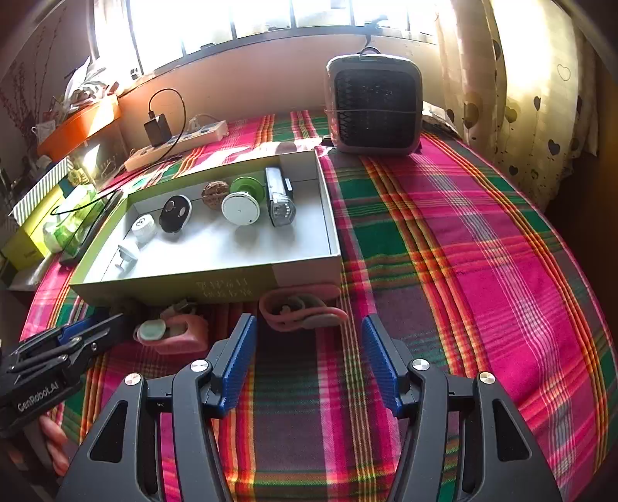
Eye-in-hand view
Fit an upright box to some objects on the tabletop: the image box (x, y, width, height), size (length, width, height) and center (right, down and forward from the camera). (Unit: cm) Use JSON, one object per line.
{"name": "pink strap", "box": [259, 284, 89, 48], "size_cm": [4.8, 2.3, 1.6], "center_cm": [-0.3, 3.4, 13.7]}

